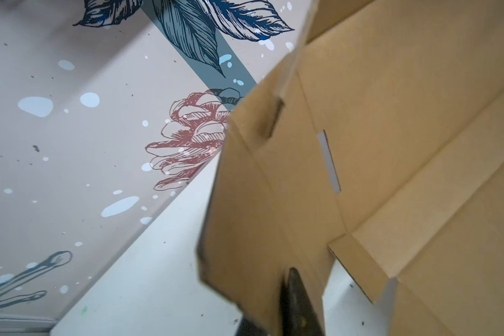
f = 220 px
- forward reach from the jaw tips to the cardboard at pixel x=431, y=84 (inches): 5
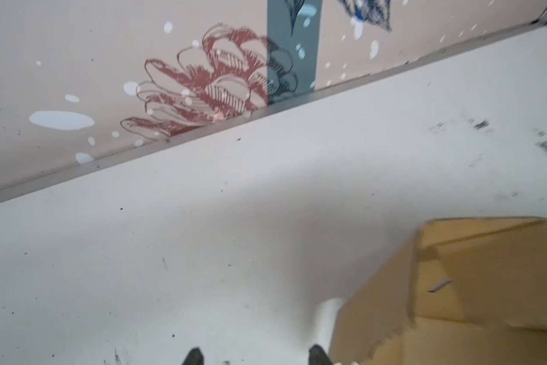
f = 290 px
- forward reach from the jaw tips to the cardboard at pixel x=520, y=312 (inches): 1
